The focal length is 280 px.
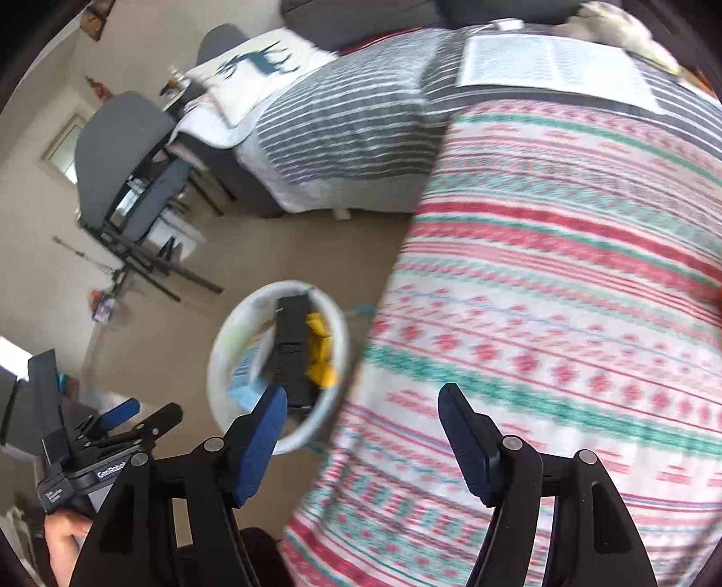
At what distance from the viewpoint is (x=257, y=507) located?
0.490 meters

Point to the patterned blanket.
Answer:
[565,271]

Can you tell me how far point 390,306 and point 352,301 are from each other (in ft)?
1.392

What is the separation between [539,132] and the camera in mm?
229

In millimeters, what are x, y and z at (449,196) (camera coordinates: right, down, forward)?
(84, -95, 249)

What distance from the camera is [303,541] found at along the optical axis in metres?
0.152

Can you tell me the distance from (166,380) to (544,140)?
4.220 ft

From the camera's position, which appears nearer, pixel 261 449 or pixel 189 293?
pixel 261 449

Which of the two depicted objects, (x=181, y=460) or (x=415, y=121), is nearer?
(x=181, y=460)

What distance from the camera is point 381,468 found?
15.9 centimetres

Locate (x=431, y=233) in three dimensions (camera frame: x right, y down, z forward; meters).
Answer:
(0.062, -0.054, 0.239)

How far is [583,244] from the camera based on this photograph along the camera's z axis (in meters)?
0.165

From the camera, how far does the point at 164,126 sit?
2.109ft

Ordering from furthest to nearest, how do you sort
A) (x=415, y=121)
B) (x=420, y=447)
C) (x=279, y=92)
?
(x=279, y=92) → (x=415, y=121) → (x=420, y=447)

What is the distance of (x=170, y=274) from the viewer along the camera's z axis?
1.325 m

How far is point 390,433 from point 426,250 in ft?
0.488

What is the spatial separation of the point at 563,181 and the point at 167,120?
1.093 m

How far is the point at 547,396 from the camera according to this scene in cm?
13.6
